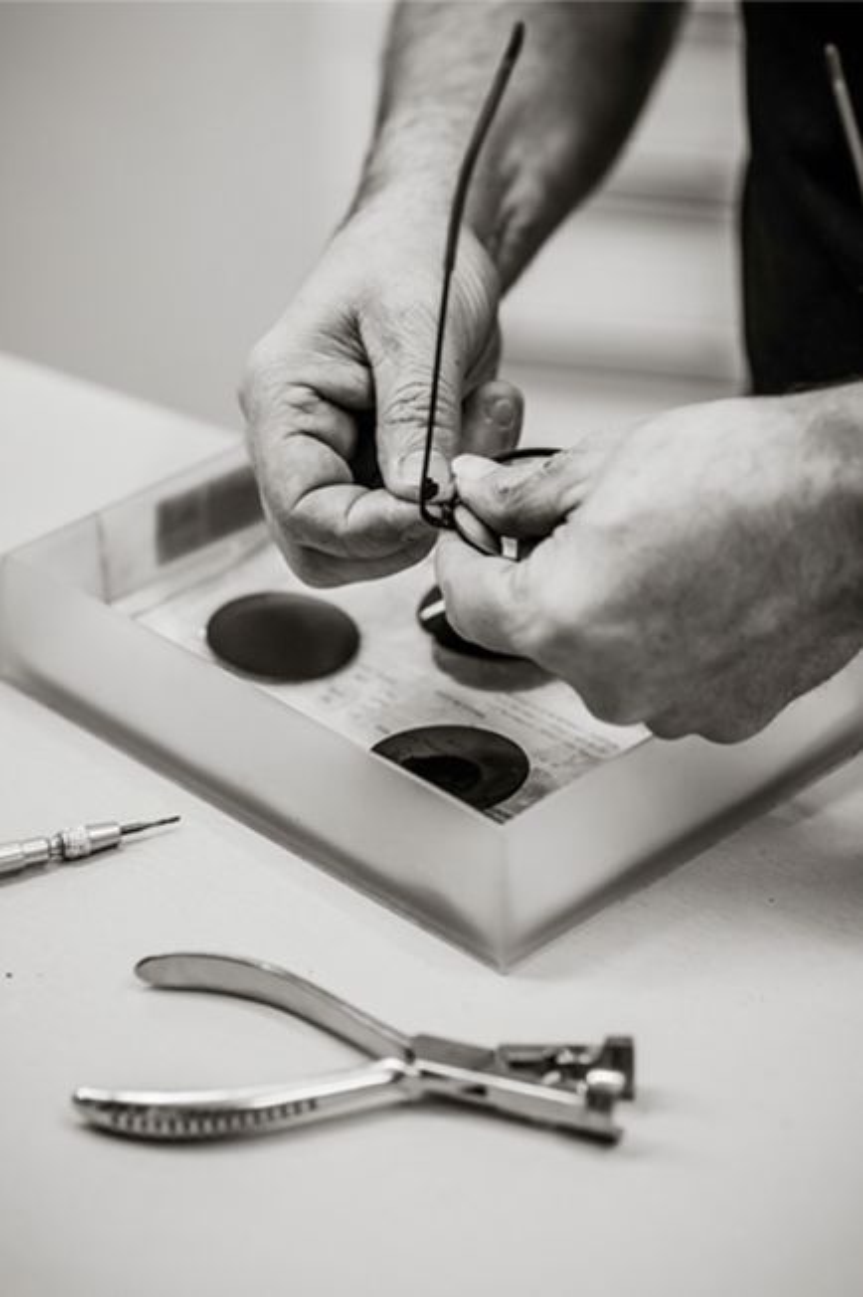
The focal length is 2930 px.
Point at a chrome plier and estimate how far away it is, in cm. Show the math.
Location: (370, 1085)
Endpoints: (80, 1089), (633, 1081)
Apparent size = √((633 - 80)² + (1089 - 1081)²) = 553 px
Physical size ≈ 15.9 cm
Distance = focal length · physical size / apparent size = 2930 · 15.9 / 553 = 84.2 cm
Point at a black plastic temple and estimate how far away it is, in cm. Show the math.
Location: (452, 253)
Endpoints: (424, 520), (519, 22)
Apparent size = √((519 - 424)² + (520 - 22)²) = 507 px
Physical size ≈ 15.0 cm
Distance = focal length · physical size / apparent size = 2930 · 15.0 / 507 = 86.7 cm
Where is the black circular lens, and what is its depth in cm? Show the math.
Location: (460, 760)
Endpoints: (374, 744), (525, 776)
Apparent size = √((525 - 374)² + (776 - 744)²) = 154 px
Physical size ≈ 5.1 cm
Distance = focal length · physical size / apparent size = 2930 · 5.1 / 154 = 97.0 cm
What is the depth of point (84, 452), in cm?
121.0
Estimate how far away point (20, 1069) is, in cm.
86.8
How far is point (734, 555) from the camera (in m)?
0.881
